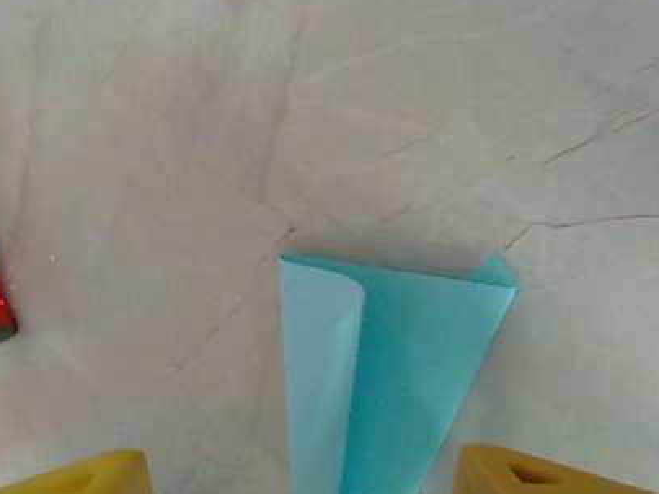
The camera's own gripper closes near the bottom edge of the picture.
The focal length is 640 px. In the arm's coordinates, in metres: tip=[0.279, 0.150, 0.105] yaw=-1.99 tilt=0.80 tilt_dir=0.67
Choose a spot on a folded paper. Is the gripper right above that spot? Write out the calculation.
Folded paper: at (403, 370)
Going straight down, the gripper lands at: (553, 342)
Gap right in the image ~ -0.045 m
Gap up in the image ~ -0.018 m
Image right, in the arm's axes = (cos(yaw), sin(yaw)) = (cos(-1.99), sin(-1.99)) = (-0.407, -0.913)
Image up, in the arm's axes = (-sin(yaw), cos(yaw)) = (0.913, -0.407)
Move = gap right * image right + gap up * image up = -0.045 * (-0.407, -0.913) + (-0.018) * (0.913, -0.407) = (0.002, 0.048) m
New position = tip + move = (0.279, 0.150) + (0.002, 0.048) = (0.281, 0.198) m
Distance to move = sqrt(0.002**2 + 0.048**2) = 0.048 m
Lined up (within 0.02 m)? 0.048 >= 0.02, so no
